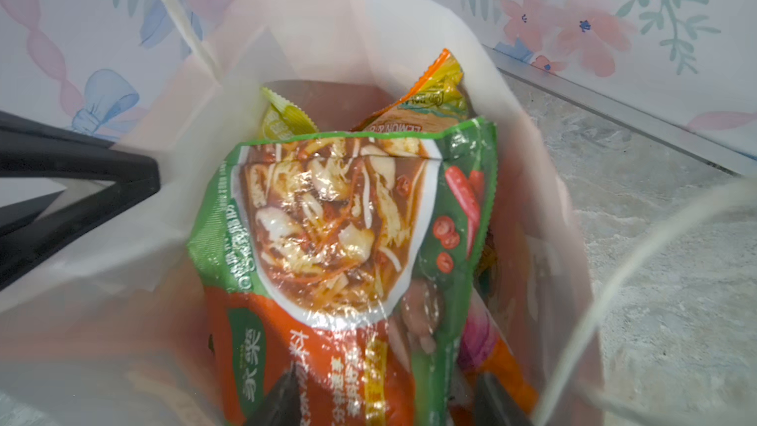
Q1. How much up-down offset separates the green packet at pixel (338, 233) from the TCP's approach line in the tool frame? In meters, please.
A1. 0.018 meters up

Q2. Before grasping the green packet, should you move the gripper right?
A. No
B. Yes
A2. A

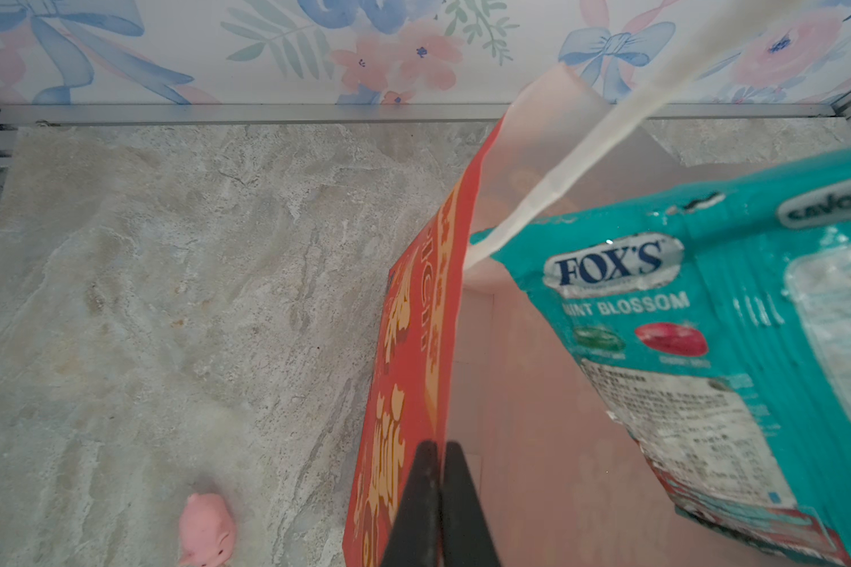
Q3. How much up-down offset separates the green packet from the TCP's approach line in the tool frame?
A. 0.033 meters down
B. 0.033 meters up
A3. B

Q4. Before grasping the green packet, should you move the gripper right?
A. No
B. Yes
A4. B

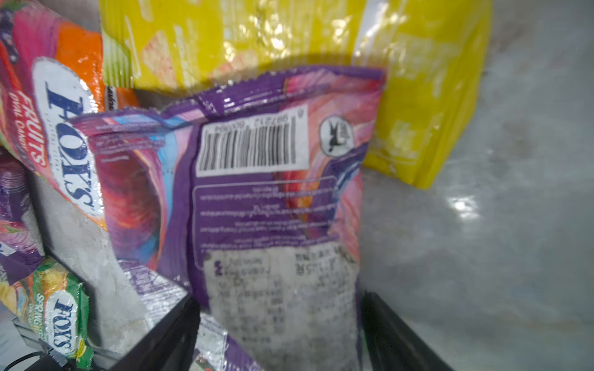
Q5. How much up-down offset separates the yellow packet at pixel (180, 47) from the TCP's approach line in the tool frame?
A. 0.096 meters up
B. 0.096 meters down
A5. A

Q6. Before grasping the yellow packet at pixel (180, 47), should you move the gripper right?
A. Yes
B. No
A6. B

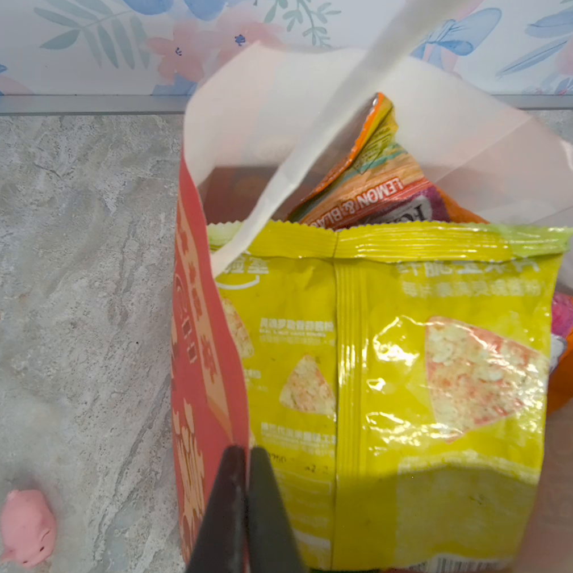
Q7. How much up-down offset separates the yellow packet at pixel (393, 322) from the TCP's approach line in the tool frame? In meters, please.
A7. 0.007 meters up

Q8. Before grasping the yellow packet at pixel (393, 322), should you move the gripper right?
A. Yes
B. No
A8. A

